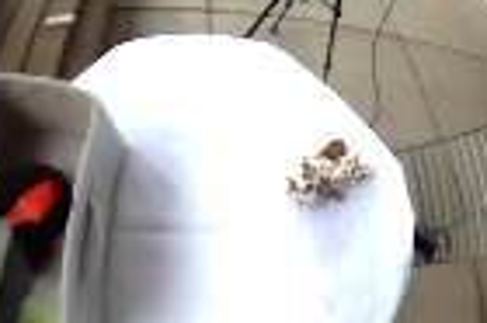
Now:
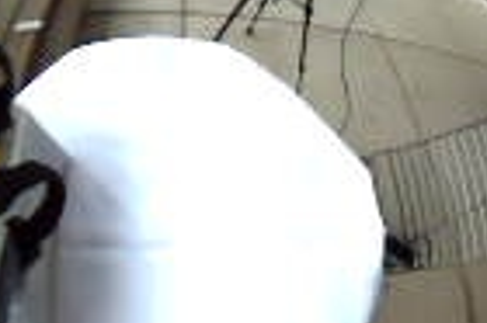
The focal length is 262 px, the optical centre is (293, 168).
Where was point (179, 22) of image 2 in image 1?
[205, 19]
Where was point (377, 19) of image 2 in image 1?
[397, 18]
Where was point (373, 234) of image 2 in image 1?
[405, 224]
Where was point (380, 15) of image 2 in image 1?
[400, 14]
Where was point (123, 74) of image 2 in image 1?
[173, 68]
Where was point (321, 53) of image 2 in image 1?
[349, 53]
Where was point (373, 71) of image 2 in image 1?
[394, 70]
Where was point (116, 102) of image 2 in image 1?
[167, 94]
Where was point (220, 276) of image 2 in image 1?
[266, 259]
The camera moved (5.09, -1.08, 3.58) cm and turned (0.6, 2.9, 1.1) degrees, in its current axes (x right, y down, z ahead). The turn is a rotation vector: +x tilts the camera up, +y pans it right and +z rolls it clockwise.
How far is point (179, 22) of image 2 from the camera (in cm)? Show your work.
Match in image 1: (205, 19)
Lens distortion: too large to triangulate
Depth by eye ~ 121.8 cm
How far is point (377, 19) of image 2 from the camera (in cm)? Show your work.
Match in image 1: (397, 18)
Lens distortion: too large to triangulate
Depth by eye ~ 195.3 cm
